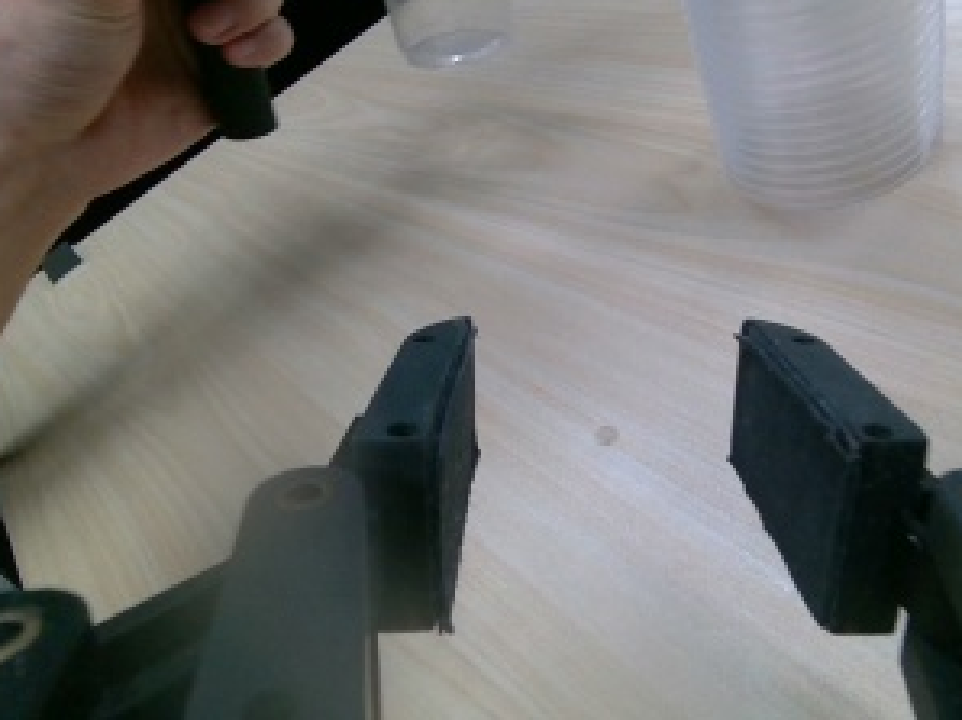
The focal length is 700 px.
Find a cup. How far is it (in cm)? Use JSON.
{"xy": [815, 17], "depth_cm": 18.0}
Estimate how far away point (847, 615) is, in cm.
7.8
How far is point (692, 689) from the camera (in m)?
0.140
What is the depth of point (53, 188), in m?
0.242
